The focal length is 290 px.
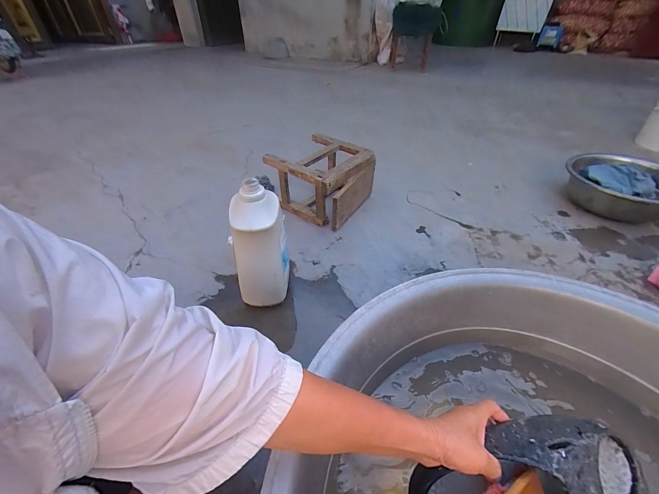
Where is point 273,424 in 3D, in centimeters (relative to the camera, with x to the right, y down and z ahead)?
(-4.8, 15.3, 24.7)

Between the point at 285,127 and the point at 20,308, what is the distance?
5.372 feet

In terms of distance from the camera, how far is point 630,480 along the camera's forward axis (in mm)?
335

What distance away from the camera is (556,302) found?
1.752ft

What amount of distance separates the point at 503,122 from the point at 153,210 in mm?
1887

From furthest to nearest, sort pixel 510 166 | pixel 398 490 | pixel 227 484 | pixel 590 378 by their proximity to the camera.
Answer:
pixel 510 166, pixel 590 378, pixel 227 484, pixel 398 490

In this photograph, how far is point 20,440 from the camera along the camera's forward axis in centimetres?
14.1

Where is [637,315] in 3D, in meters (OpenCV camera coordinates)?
(0.519, 0.115, 0.484)

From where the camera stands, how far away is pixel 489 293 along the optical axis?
0.56 metres

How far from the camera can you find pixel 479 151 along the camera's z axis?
146.0cm

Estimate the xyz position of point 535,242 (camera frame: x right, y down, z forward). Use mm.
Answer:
(683, -14, 950)

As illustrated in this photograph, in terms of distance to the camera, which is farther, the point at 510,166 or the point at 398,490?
the point at 510,166

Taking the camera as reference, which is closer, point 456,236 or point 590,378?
point 590,378

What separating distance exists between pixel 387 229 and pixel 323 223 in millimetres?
226

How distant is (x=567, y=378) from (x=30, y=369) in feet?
2.45

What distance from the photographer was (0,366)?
12.9 centimetres

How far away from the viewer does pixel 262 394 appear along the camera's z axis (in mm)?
239

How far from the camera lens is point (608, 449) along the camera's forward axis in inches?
13.55

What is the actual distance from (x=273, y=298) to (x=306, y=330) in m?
0.12

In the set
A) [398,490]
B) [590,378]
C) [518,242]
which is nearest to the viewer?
[398,490]

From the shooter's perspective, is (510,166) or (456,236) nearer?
(456,236)

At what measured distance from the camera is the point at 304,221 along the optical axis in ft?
3.39

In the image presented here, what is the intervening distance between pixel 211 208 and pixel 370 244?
24.39 inches
